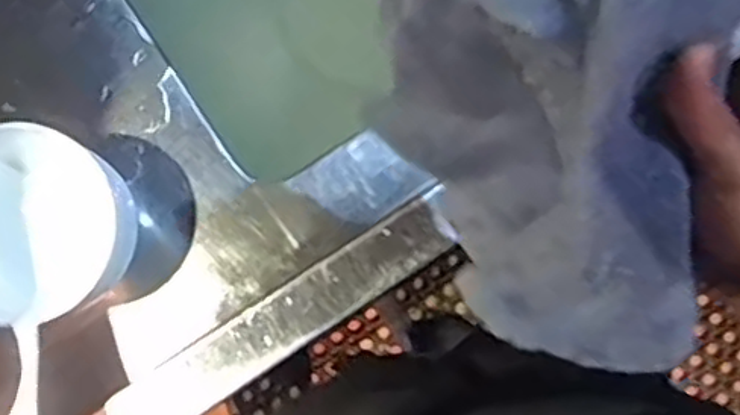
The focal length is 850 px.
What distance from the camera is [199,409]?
1.700 ft

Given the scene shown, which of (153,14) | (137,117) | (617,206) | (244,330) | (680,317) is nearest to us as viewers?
(617,206)

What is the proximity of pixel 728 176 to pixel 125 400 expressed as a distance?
0.35 meters

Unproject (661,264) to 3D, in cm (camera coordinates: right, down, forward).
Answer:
(10.8, 2.1, 34.9)

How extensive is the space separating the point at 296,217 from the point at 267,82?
31.6 cm

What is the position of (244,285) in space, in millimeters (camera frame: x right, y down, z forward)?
(-86, 53, 579)

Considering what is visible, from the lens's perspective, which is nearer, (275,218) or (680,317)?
(680,317)

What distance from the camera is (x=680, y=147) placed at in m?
0.34

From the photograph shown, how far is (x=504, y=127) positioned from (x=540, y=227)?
0.155 ft

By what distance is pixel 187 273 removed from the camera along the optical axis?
57.6cm

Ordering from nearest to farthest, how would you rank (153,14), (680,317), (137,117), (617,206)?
1. (617,206)
2. (680,317)
3. (137,117)
4. (153,14)

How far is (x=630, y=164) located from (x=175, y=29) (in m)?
0.61

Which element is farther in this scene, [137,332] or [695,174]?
[137,332]

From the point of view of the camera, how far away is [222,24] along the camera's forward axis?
33.19 inches

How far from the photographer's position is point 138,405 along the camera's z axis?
51.4 cm

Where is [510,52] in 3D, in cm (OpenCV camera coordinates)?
(5.7, -6.5, 36.5)

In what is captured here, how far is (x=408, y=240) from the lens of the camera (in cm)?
54.6

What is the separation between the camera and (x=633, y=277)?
14.08 inches

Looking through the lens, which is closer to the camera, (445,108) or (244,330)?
(445,108)

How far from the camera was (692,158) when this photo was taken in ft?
1.12

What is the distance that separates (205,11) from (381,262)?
1.345 ft

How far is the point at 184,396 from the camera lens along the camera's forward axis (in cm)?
51.7

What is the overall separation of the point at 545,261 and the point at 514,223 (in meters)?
0.04
